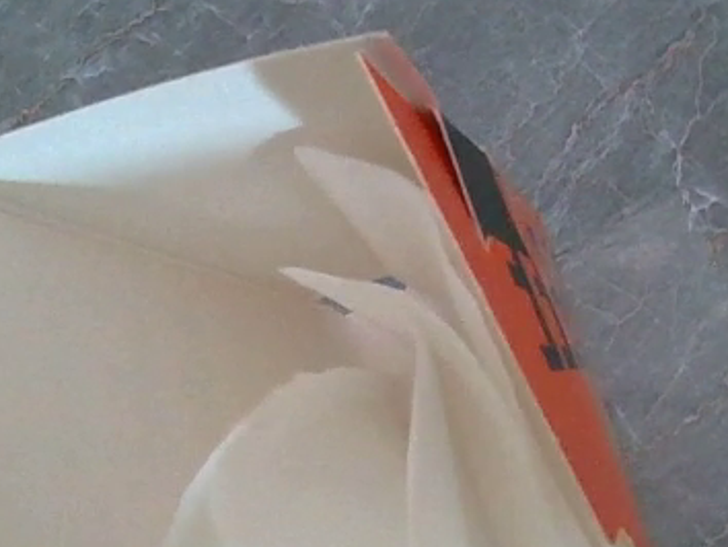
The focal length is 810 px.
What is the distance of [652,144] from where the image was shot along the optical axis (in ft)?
0.644

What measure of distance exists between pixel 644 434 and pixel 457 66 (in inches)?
4.10

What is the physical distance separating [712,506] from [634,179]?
8.0 centimetres

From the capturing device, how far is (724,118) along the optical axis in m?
0.194

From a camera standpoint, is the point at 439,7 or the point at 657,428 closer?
the point at 657,428

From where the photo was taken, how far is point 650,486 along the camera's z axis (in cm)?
18.0

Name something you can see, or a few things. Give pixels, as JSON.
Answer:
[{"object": "white filter", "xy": [293, 513]}]

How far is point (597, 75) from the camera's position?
0.203 meters

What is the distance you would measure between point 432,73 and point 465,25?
0.050ft

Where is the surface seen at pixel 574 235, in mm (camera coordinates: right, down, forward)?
(52, -9, 196)

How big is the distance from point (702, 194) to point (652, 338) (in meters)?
0.037

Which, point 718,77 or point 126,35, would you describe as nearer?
point 718,77

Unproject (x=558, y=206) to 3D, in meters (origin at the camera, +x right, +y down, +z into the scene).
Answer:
(0.048, -0.016, 0.198)

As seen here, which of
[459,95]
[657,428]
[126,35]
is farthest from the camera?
[126,35]

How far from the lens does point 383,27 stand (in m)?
0.218

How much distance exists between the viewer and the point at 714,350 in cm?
18.3

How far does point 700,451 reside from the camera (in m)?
0.179

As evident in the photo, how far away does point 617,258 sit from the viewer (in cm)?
19.2
